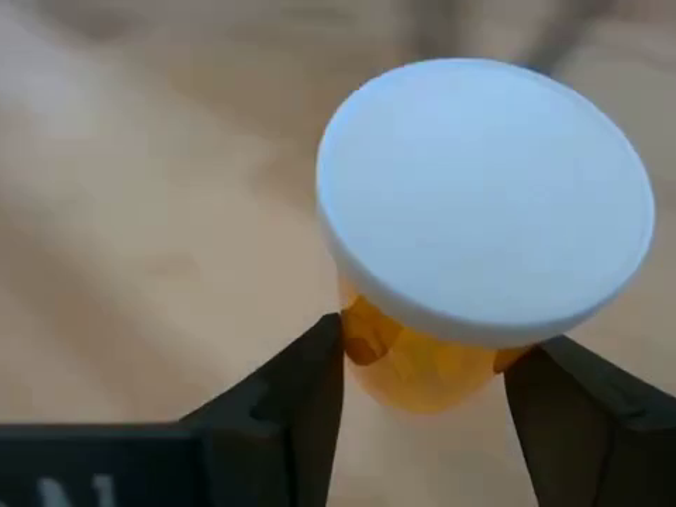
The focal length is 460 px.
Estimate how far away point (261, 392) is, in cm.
6.6
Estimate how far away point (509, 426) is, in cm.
14.5
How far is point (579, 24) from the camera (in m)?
0.211
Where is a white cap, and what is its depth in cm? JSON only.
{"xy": [487, 204], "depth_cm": 6.0}
